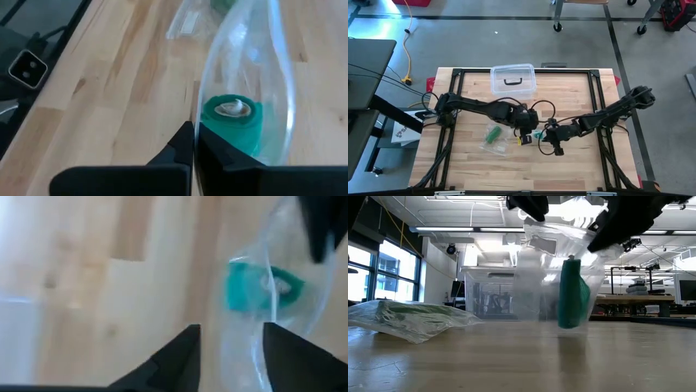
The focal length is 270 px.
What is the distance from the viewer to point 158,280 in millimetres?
328

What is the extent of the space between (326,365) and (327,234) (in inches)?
4.98

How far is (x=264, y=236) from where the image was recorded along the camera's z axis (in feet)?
1.02

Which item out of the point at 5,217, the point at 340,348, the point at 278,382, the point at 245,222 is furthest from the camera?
the point at 5,217

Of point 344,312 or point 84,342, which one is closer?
point 344,312

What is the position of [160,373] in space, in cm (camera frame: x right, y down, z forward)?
(-0.3, 1.9, 6.6)

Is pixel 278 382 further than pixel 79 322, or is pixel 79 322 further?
pixel 79 322

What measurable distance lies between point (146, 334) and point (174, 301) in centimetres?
5.1

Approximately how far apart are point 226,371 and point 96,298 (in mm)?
179

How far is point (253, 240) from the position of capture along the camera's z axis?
1.022ft

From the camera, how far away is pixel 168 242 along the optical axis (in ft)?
1.09

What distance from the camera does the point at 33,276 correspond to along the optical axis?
1.183 ft

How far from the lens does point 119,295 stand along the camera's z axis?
1.098 ft

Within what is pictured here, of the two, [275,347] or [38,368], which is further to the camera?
[38,368]

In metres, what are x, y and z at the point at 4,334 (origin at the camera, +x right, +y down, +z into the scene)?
(-0.209, 0.049, 0.356)

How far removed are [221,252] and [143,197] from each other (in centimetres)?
12.5

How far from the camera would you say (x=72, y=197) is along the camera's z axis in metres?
0.37

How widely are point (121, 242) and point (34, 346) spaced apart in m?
0.16

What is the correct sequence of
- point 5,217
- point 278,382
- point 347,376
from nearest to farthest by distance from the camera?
1. point 347,376
2. point 278,382
3. point 5,217

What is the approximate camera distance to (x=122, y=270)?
0.34 meters

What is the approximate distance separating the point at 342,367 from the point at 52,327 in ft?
1.12

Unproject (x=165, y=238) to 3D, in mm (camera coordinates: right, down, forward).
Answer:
(-10, -69, 334)

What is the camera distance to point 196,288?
317 mm
